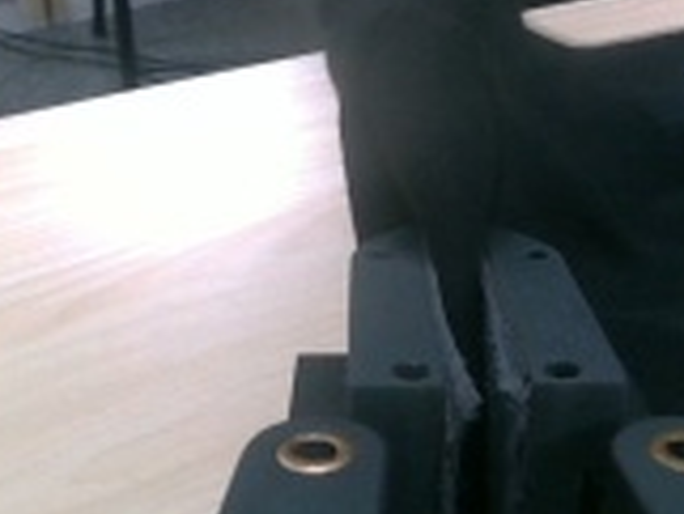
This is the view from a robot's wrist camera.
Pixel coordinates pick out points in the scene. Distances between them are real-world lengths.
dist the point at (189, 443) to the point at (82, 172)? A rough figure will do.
approximately 134 millimeters
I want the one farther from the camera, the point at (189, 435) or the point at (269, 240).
the point at (269, 240)
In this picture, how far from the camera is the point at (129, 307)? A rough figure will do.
approximately 323 millimeters
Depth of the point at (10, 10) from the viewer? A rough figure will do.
approximately 1521 millimeters
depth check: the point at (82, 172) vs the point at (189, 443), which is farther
the point at (82, 172)
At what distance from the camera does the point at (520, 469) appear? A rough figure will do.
approximately 78 millimeters
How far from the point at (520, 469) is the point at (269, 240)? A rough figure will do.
approximately 278 millimeters
